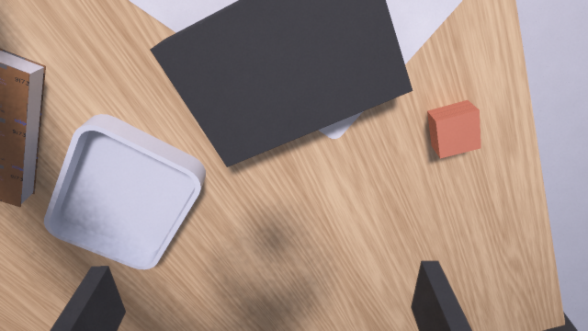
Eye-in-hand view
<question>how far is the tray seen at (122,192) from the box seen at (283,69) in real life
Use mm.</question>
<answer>289 mm</answer>
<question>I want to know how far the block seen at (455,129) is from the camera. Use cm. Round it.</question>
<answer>40 cm</answer>
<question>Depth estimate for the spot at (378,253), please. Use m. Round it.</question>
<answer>0.55 m</answer>
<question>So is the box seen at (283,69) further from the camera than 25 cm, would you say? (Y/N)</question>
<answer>Y</answer>
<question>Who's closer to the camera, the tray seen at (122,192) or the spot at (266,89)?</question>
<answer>the spot at (266,89)</answer>
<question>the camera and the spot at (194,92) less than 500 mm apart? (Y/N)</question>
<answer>Y</answer>
